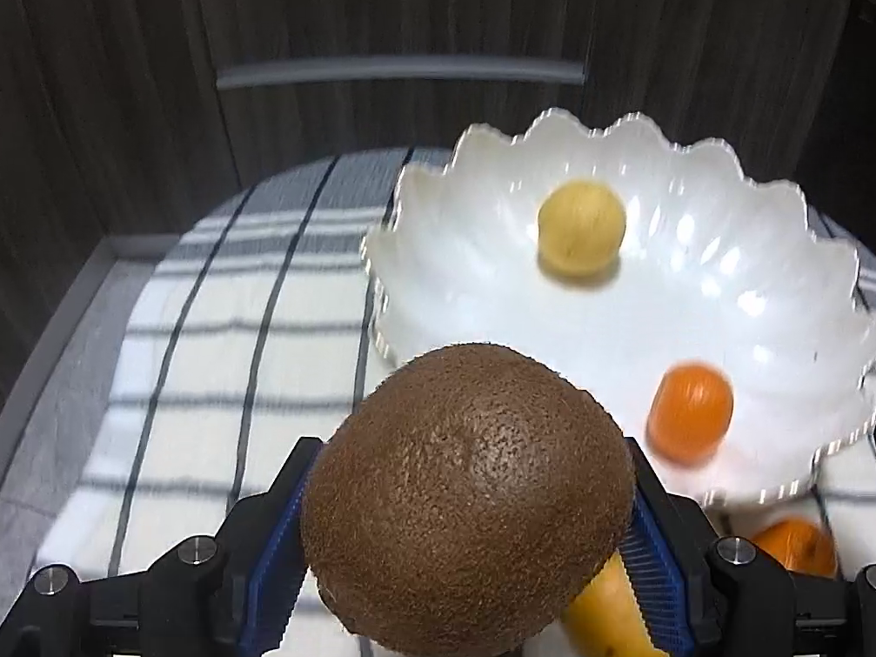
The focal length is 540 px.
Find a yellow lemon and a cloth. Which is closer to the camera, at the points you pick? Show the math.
Yellow lemon: at (581, 238), depth ≈ 29.8 cm
Cloth: at (211, 415), depth ≈ 26.4 cm
Comparison: 26.4 < 29.8
Closer to the camera: cloth
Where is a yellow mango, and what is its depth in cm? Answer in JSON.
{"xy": [616, 633], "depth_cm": 16.8}
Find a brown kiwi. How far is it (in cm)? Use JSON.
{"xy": [468, 502], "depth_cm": 7.5}
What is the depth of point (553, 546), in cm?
7.6
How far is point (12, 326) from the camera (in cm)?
70.2
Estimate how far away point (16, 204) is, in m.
0.689
